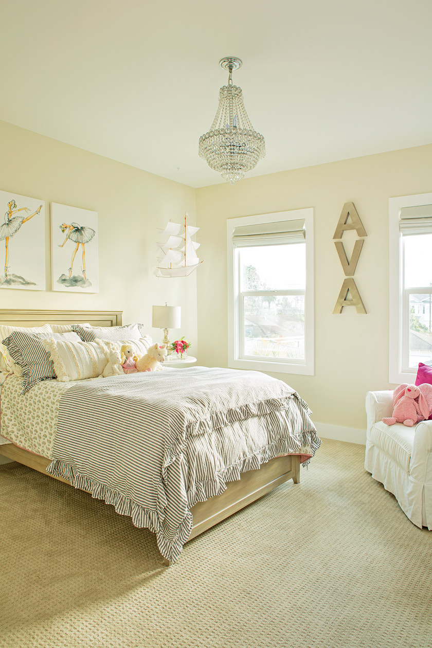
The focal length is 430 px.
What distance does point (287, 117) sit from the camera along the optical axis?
3.26 meters

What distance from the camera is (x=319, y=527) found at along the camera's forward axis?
2451 millimetres

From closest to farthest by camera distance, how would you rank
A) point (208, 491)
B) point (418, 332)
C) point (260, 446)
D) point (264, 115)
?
point (208, 491), point (260, 446), point (264, 115), point (418, 332)

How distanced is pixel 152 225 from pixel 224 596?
11.9 feet

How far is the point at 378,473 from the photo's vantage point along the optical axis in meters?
3.04

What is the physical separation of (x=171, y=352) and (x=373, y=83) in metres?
2.98

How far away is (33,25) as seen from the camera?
2.22 metres

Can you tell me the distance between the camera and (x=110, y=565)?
2062 millimetres

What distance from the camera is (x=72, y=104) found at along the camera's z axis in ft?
10.1

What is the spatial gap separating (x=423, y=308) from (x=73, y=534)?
129 inches

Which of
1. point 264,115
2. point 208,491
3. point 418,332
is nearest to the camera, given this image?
point 208,491

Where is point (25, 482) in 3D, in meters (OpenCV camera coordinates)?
(-1.37, 1.14, 3.07)

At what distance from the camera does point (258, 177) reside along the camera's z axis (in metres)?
4.64

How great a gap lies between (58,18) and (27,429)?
2366 millimetres

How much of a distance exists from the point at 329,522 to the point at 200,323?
3050 millimetres

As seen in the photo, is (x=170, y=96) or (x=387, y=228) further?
(x=387, y=228)

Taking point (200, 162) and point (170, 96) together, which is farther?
point (200, 162)

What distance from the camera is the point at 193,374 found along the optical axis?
10.1 feet

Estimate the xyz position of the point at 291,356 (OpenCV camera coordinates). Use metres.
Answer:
(0.80, 0.35, 4.55)

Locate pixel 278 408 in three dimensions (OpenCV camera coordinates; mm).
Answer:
(406, 549, 2770)

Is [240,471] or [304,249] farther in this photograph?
[304,249]

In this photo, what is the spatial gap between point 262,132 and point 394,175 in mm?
1288

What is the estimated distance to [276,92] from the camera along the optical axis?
2900mm
